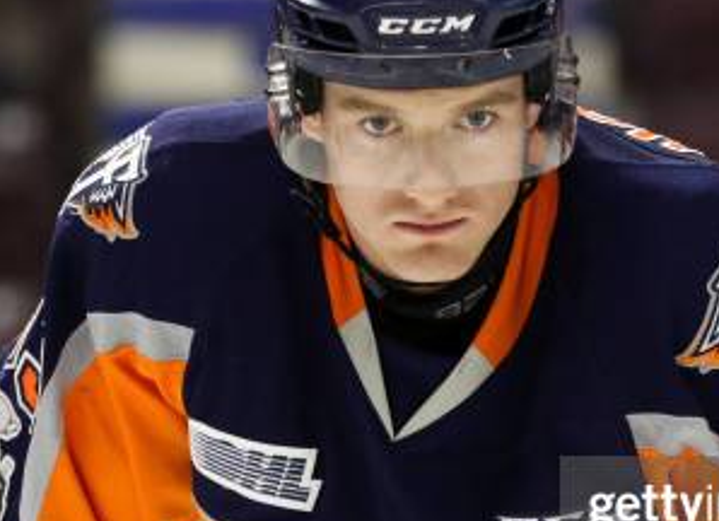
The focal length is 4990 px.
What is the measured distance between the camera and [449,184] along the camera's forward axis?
4267 millimetres

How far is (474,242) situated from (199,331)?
34cm

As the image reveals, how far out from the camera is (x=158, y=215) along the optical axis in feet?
15.0

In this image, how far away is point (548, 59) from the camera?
4.42 m

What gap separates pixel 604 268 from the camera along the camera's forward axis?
4.39 m

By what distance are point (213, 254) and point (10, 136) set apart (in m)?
8.54

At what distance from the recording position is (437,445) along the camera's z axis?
4478 mm

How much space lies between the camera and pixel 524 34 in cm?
438

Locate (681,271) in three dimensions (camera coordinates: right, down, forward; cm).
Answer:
(28, 1, 433)

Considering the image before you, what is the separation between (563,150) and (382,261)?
0.19 m

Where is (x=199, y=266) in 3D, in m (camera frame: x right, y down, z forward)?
(-0.15, 0.01, 4.55)

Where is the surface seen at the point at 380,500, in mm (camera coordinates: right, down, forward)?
(19, 219, 4548)

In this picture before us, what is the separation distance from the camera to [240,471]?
15.1 feet

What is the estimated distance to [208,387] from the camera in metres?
4.58

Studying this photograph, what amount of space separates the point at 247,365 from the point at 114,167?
25 centimetres

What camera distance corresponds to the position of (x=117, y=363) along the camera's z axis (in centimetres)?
466

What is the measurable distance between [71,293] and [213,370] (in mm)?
206

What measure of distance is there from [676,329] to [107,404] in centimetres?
67
